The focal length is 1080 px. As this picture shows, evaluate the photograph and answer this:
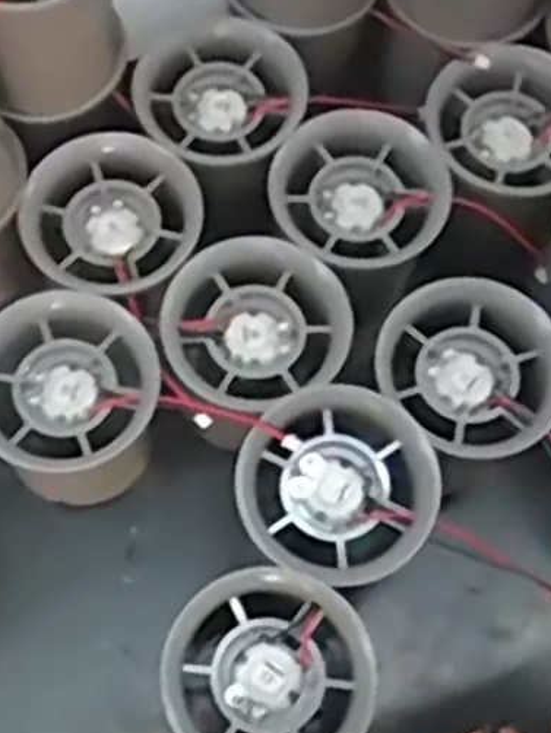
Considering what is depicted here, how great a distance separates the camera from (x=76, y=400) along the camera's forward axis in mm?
324

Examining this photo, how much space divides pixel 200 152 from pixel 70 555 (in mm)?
139

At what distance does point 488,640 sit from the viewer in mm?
351

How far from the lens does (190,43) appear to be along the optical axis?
1.193 feet

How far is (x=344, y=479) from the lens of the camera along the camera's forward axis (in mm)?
318

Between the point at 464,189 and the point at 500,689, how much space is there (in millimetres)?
161

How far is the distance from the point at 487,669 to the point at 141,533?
0.391 feet

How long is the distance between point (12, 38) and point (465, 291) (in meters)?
0.16

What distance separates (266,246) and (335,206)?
0.04 metres

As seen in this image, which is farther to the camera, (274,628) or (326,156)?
(326,156)

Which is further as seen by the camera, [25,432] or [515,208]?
[515,208]

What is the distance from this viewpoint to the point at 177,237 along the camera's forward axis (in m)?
0.34

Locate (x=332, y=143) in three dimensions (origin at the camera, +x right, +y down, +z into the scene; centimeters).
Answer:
(1.8, -7.3, 35.8)

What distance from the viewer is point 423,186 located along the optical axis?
354 millimetres

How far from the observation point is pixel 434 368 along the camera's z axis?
0.33 meters

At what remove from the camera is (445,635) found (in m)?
0.35

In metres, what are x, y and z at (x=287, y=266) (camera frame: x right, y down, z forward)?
(0.003, -0.031, 0.337)

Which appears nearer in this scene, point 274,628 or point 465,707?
point 274,628

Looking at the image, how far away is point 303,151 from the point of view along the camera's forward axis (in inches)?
13.85

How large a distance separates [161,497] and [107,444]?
4.2 centimetres

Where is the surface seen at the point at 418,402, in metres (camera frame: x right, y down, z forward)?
(0.042, 0.011, 0.325)
